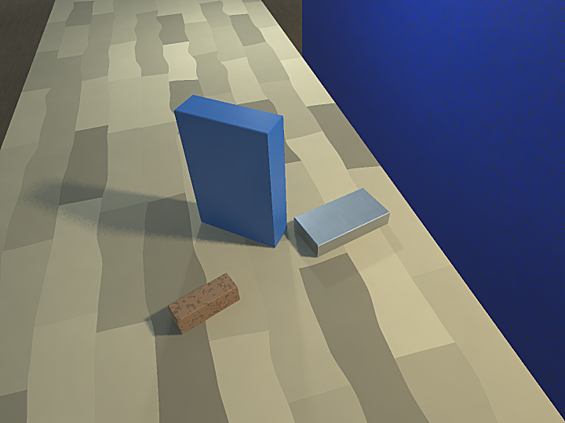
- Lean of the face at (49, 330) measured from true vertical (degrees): 90
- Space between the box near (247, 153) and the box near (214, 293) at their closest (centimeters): 6.4
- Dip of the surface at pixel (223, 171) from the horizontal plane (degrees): 90
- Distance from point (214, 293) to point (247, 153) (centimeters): 13.3
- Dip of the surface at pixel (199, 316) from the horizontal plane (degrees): 90
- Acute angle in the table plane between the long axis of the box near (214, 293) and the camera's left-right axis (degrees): 36
